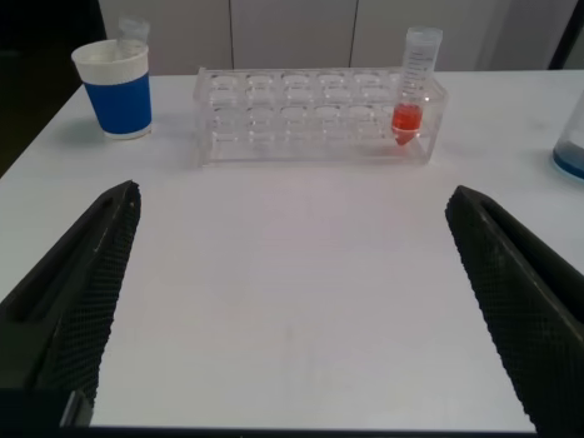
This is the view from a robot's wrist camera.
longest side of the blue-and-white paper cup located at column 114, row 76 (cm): 10.8
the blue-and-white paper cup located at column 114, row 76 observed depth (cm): 40.9
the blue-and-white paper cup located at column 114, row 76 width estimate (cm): 6.2
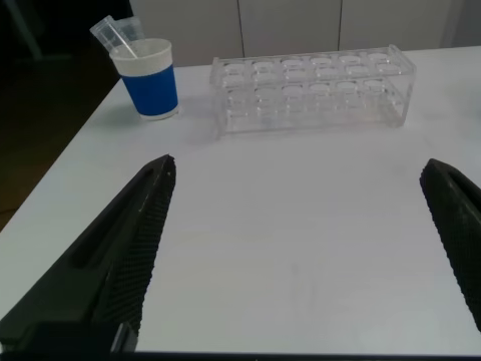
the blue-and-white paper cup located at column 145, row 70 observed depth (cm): 40.4
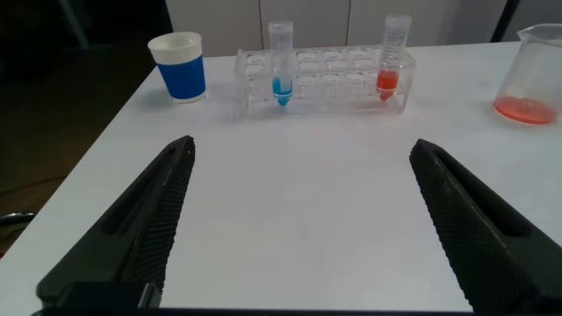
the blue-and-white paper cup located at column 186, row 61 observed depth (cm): 41.3
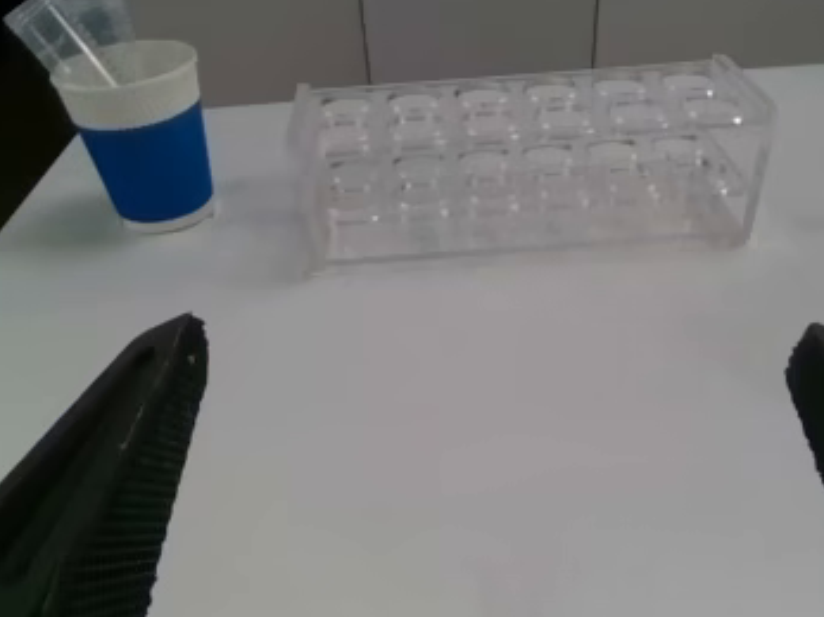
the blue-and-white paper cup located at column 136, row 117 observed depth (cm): 40.5
